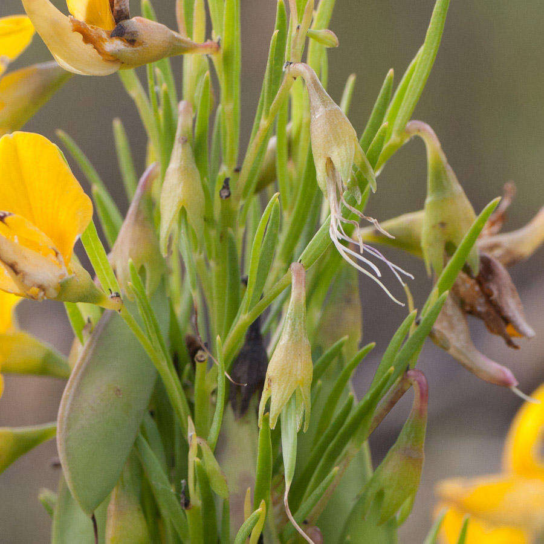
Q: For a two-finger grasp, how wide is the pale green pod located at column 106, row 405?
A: 0.2 inches
